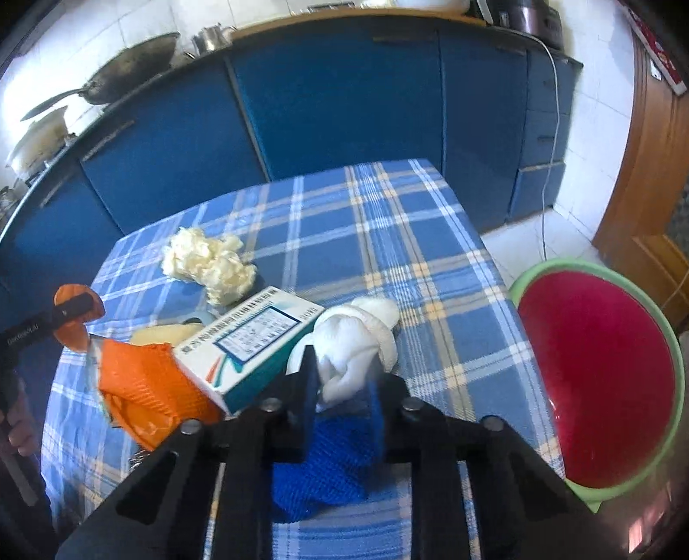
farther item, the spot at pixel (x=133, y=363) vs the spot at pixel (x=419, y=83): The spot at pixel (x=419, y=83)
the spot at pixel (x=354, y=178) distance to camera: 12 inches
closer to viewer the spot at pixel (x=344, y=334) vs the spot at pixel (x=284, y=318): The spot at pixel (x=344, y=334)
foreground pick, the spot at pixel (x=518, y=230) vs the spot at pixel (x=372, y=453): The spot at pixel (x=372, y=453)
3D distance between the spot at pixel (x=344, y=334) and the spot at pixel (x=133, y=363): 5 inches
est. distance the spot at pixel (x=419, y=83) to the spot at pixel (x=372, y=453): 27 inches
